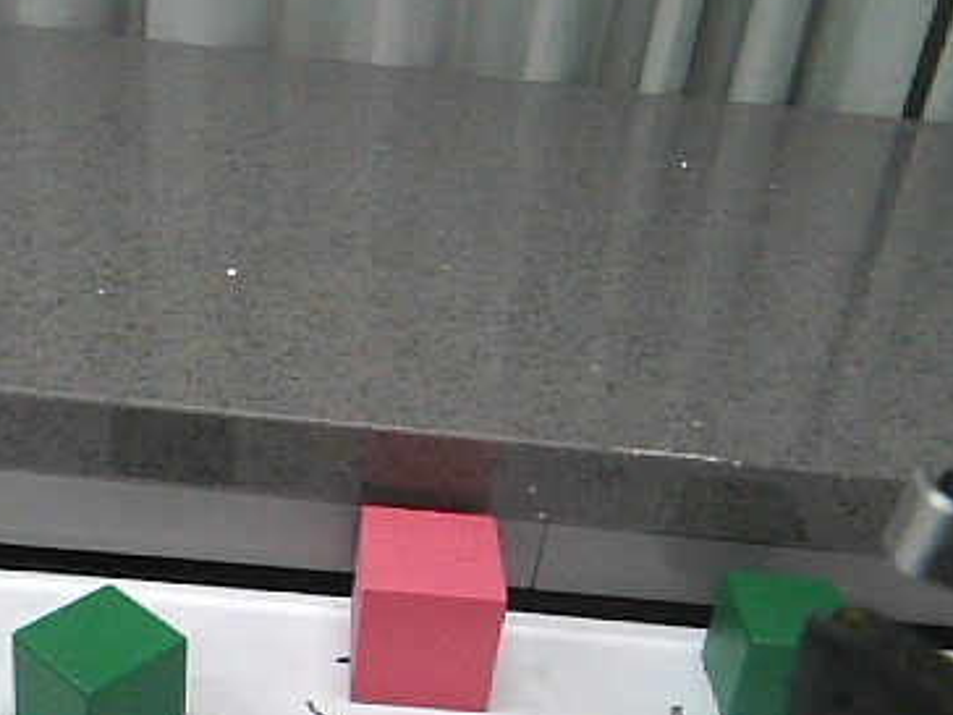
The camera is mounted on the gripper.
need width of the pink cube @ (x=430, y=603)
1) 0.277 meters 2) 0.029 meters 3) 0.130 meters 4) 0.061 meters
4

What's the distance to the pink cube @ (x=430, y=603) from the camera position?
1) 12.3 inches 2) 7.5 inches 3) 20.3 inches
3

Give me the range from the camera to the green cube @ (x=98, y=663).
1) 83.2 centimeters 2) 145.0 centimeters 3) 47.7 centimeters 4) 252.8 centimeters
3

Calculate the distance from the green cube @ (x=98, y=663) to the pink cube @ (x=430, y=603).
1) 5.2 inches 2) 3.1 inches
1

